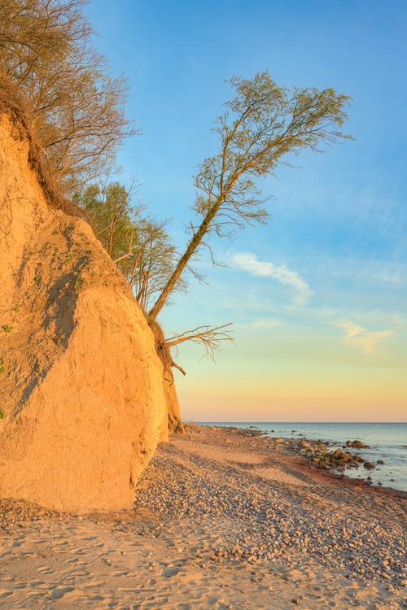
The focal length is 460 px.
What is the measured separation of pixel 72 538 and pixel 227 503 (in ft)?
16.4

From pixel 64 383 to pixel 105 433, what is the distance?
136cm

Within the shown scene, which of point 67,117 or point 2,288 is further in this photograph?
point 67,117

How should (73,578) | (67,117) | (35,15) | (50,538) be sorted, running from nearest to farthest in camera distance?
(73,578) < (50,538) < (35,15) < (67,117)

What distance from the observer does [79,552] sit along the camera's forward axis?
21.5ft

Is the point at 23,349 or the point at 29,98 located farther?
the point at 29,98

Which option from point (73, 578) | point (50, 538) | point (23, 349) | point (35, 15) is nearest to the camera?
point (73, 578)

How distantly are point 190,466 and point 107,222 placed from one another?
639 inches

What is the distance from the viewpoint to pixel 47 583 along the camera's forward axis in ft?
17.9

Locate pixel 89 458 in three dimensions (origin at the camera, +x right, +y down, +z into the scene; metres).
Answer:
(-2.21, 2.98, 8.93)

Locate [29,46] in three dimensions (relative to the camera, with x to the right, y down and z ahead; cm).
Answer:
(-575, -855, 1519)

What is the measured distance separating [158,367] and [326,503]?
650cm

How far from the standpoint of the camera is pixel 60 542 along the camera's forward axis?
22.4 ft

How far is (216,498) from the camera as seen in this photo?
11453 mm

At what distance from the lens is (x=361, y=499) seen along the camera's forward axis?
15.3 metres

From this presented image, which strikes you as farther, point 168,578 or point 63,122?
point 63,122

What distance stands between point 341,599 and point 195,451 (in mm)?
13410

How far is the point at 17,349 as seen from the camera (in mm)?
9117

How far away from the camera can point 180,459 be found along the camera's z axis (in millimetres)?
16453

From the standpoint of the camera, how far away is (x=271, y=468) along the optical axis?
19.3 m

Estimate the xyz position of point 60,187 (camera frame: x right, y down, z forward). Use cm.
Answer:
(-392, -322, 1259)

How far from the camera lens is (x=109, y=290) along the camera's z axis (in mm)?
9922

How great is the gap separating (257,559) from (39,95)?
16.7m
